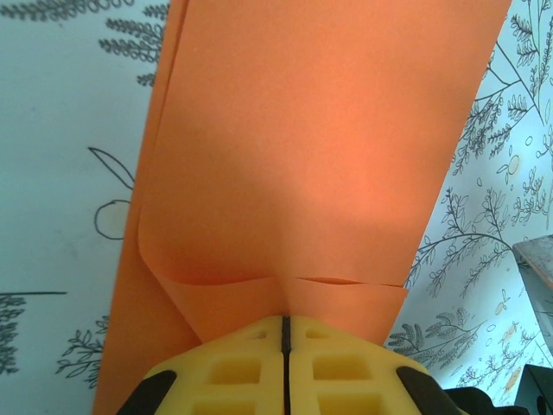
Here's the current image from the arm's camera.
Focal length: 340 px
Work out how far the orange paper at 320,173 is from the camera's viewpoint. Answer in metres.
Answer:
0.087 m
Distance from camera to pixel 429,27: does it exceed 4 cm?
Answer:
yes
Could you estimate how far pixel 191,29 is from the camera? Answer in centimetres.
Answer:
6.0 cm
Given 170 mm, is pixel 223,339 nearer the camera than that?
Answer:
yes
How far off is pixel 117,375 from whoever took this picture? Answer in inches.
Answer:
2.8 in
